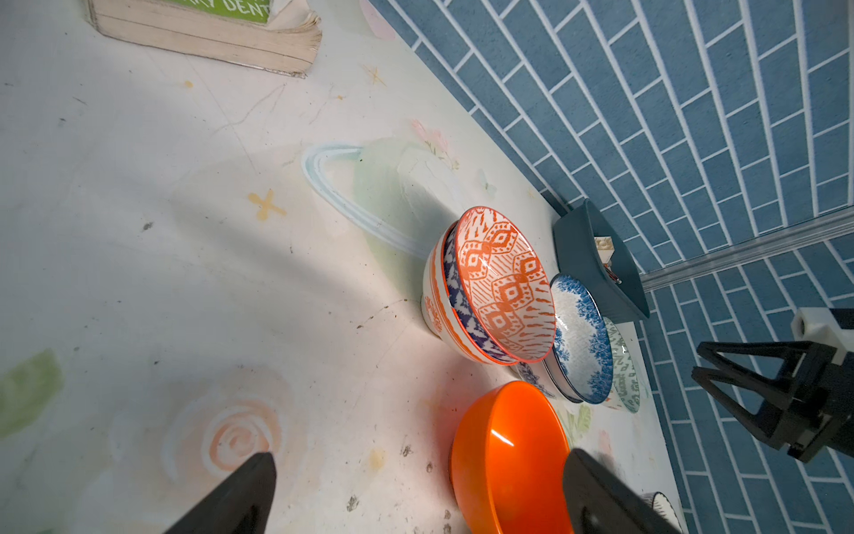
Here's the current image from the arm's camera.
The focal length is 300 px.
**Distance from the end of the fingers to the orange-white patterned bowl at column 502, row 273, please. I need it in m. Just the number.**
0.209

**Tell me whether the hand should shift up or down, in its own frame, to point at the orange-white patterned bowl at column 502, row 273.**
down

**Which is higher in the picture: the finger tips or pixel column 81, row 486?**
the finger tips

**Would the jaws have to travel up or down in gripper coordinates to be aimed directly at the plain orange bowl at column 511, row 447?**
down

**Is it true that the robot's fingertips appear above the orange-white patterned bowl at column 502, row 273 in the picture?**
no

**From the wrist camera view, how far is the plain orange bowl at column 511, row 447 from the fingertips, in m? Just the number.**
0.198

